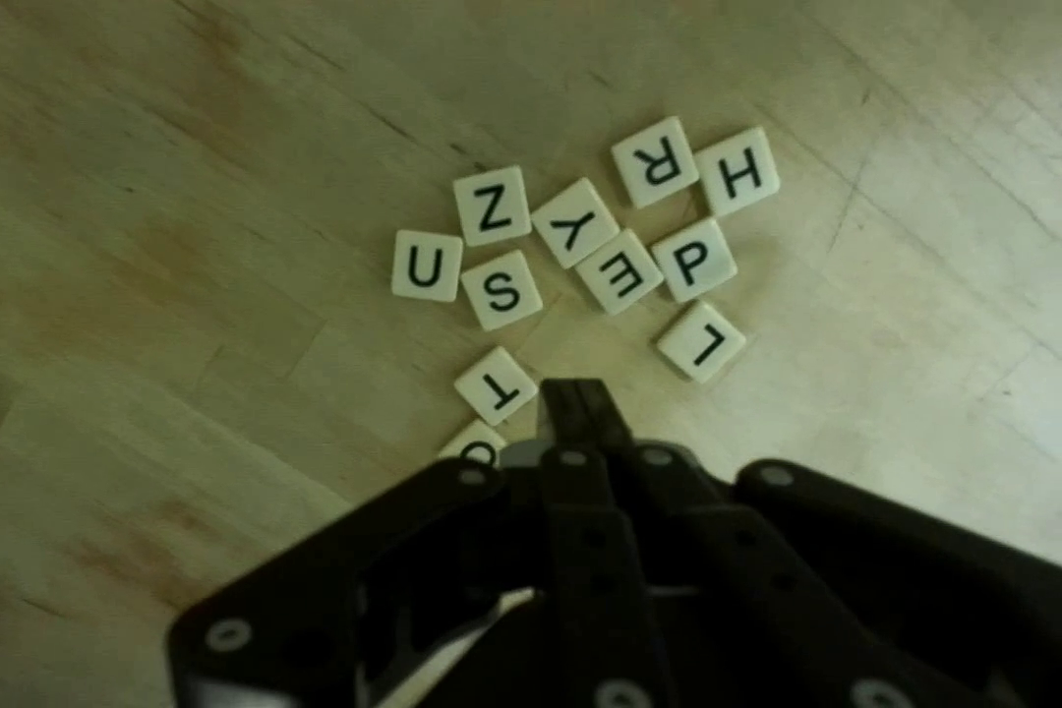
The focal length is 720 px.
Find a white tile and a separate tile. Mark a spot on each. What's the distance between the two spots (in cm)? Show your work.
White tile: pixel (574, 222), depth ≈ 19.9 cm
Separate tile: pixel (701, 342), depth ≈ 21.0 cm
Gap in the image plane ≈ 5.1 cm
Depth gap = 21.0 - 19.9 = 1.1 cm
Distance = √(gap in the image plane² + depth gap²) = √(5.1² + 1.1²) = 5.2 cm
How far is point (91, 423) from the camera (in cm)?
22.4
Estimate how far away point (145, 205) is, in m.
0.202
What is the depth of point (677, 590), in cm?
10.0
